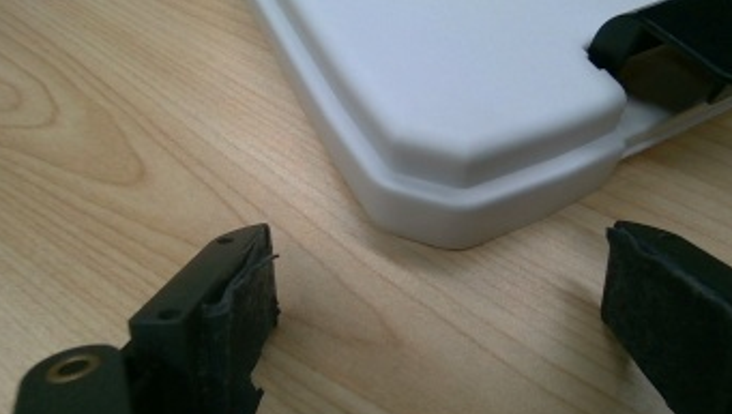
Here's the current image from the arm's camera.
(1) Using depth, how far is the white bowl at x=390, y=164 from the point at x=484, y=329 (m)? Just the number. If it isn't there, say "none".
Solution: none
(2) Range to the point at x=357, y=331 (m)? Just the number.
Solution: 0.108
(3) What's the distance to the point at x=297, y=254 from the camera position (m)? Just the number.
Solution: 0.119
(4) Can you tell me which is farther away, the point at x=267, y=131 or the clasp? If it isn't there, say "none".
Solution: point at x=267, y=131
